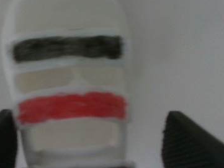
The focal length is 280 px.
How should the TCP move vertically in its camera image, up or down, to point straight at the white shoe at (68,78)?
up
